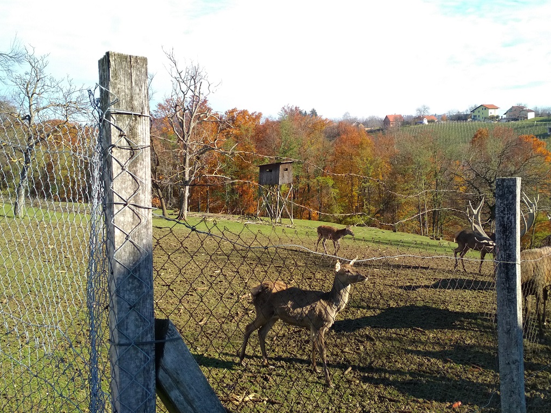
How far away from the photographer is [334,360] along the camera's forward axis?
596 cm

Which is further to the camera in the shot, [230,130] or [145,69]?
[230,130]

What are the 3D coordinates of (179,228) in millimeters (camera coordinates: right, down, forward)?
(-3841, 860, 18084)

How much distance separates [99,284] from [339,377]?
406 cm

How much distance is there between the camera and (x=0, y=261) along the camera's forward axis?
34.6 ft

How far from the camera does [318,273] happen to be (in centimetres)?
1118

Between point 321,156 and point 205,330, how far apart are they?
125 ft

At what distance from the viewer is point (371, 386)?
17.4ft

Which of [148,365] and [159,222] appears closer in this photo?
[148,365]

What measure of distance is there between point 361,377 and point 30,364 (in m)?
3.86

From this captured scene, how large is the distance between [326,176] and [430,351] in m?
34.7

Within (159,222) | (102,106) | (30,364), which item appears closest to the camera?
(102,106)

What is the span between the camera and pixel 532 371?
19.0 ft

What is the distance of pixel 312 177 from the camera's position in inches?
1670

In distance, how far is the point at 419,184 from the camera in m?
37.3

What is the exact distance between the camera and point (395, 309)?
8.32 metres

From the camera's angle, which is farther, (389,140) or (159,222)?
(389,140)

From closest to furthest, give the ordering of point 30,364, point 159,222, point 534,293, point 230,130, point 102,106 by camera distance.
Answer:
point 102,106 < point 30,364 < point 534,293 < point 159,222 < point 230,130

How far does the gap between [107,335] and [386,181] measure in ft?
121

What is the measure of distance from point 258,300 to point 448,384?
2.51m

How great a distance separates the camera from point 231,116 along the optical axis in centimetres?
3869

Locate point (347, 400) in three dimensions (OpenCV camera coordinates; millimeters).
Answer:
(785, 2110, 4931)

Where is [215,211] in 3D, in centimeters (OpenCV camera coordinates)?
(-487, 39, 3707)
